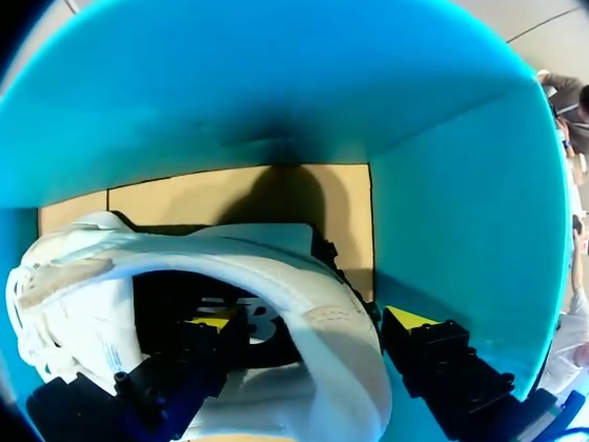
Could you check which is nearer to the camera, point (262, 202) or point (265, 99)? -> Point (265, 99)
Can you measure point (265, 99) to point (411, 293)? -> Approx. 12.1 cm
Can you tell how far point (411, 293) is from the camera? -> Approx. 11.0 cm
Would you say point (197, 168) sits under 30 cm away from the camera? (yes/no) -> Yes
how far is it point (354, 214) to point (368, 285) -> Approx. 5.6 cm
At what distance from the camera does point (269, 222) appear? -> Approx. 14.8 cm
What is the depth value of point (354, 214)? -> Approx. 15.5 cm
